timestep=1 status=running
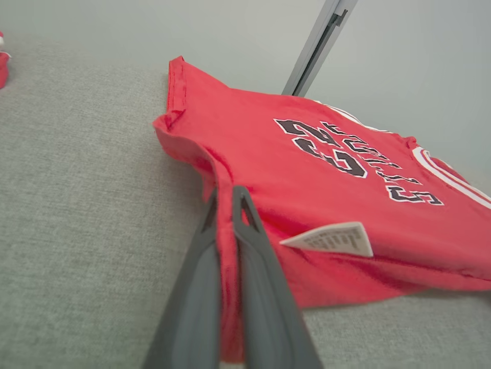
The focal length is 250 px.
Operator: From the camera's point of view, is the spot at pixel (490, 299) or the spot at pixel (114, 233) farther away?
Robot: The spot at pixel (490, 299), it's more distant.
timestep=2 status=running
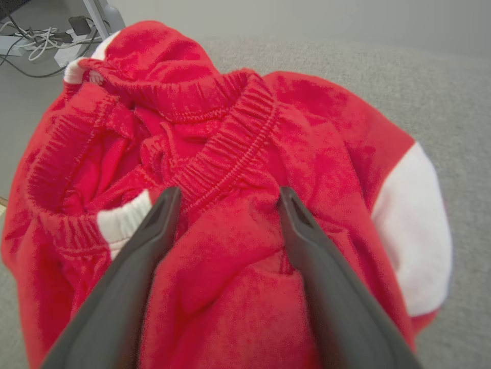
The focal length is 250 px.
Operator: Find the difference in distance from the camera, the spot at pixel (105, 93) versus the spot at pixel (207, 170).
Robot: Depth difference is 27 millimeters.
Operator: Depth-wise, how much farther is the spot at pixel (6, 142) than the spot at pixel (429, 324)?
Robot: Looks like 666 millimeters.
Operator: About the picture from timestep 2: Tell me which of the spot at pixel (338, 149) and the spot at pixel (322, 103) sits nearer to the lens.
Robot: The spot at pixel (338, 149) is closest.
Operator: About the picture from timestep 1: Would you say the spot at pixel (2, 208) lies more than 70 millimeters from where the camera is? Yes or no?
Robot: Yes
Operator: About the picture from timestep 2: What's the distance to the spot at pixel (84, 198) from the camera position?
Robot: 122 millimeters from the camera.
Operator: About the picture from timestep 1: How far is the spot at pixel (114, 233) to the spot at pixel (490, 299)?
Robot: Just about 288 millimeters.
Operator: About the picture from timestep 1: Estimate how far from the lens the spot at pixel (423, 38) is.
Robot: Its depth is about 598 millimeters.
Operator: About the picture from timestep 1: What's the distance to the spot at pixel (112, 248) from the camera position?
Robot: 132 millimeters, roughly.
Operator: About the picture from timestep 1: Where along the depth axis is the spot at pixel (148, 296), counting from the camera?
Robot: It's about 122 millimeters away.
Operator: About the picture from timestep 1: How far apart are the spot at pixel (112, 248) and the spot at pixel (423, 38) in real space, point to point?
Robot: It comes to 790 millimeters.
